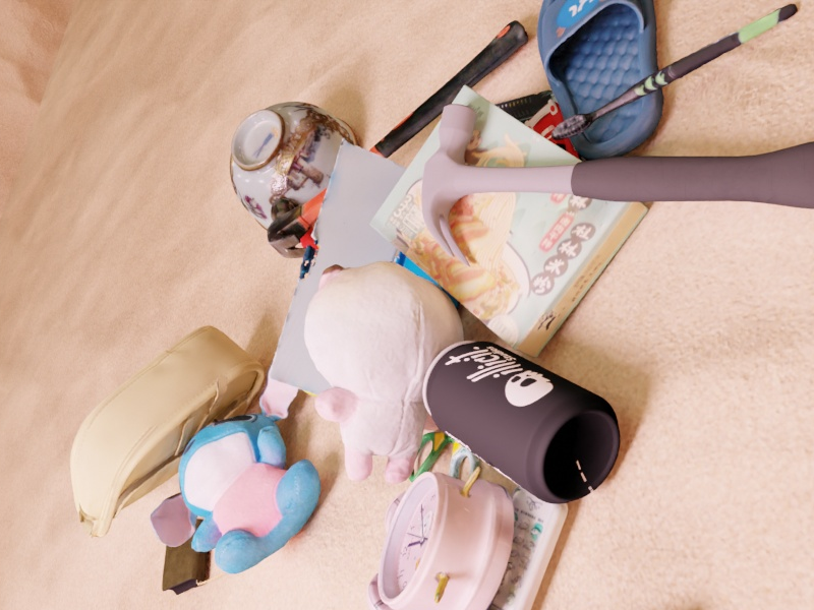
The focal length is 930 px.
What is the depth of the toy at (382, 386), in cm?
75.0
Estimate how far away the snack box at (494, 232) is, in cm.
75.2
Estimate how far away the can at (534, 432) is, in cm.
67.3
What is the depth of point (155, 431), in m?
0.973
